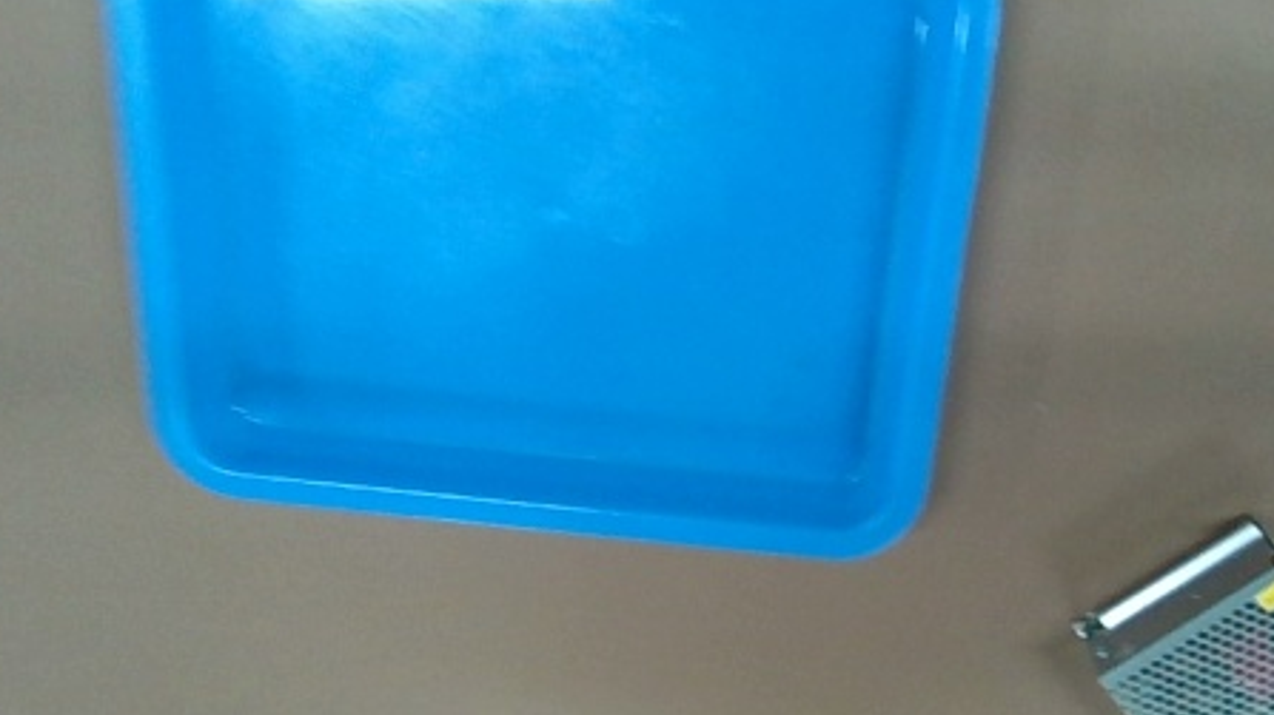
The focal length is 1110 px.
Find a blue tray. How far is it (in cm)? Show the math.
Position in the image: (551, 189)
Edge pixels: (121, 154), (963, 241)
Size in pixels = √((963 - 121)² + (241 - 154)²) = 846 px
True size ≈ 33.5 cm
Distance = focal length · true size / size in pixels = 1110 · 33.5 / 846 = 44.0 cm
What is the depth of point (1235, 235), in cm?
46.4
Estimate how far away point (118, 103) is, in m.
0.43
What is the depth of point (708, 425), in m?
0.49
